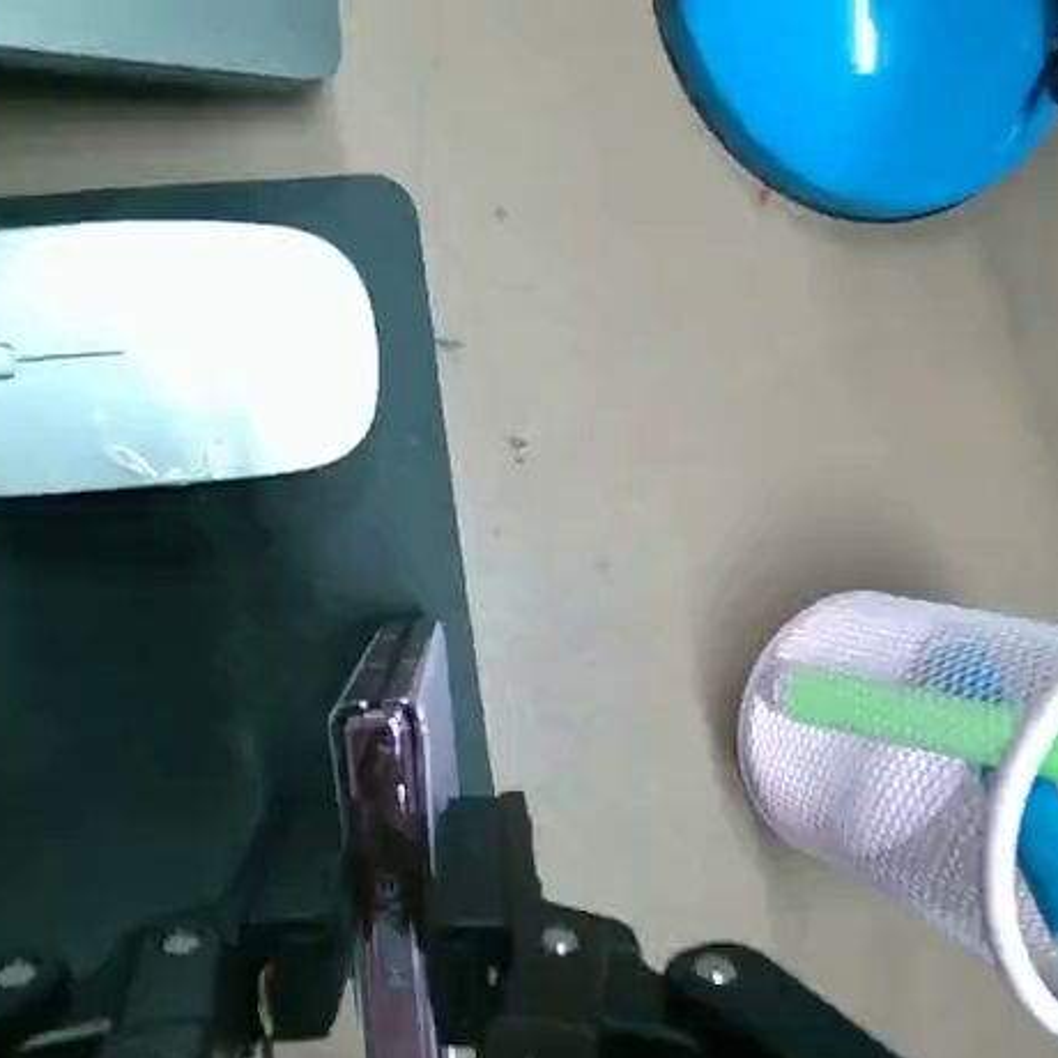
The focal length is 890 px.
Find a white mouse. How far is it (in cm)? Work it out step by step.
Position in the image: (88, 355)
Edges: (108, 224), (129, 485)
Size in the image = √((129 - 108)² + (485 - 224)²) = 262 px
Actual size ≈ 5.6 cm
Depth = focal length × actual size / size in the image = 890 × 5.6 / 262 = 19.0 cm
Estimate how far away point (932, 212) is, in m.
0.258
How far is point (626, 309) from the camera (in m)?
0.243
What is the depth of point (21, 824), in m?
0.215
